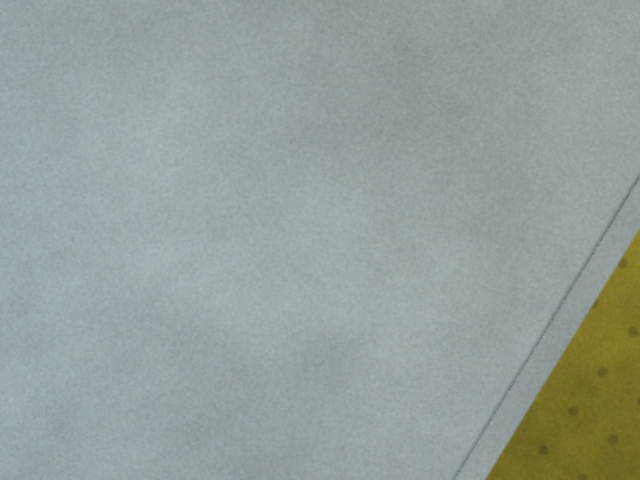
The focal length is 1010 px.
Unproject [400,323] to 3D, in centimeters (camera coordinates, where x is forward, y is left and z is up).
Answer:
(23.7, -1.9, -1.9)

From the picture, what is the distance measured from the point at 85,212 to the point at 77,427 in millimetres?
51

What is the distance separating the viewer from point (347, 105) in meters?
0.234

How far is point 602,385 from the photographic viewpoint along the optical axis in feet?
2.685

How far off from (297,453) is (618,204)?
0.311ft

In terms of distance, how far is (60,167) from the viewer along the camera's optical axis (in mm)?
235

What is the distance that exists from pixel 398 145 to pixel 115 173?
66 millimetres

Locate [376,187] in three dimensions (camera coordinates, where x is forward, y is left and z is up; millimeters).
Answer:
(235, -13, 12)

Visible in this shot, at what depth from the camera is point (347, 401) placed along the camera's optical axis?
238 mm

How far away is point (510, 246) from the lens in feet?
0.772

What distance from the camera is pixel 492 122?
23.4 cm

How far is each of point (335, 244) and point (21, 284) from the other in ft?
0.242

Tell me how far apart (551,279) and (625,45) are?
0.056 m

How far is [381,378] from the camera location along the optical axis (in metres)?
0.237

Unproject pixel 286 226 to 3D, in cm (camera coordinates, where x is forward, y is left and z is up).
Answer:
(23.5, 0.8, 0.3)

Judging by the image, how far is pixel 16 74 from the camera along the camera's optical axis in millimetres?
233

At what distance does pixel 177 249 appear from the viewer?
9.28 inches

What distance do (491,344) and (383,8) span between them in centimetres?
8.2
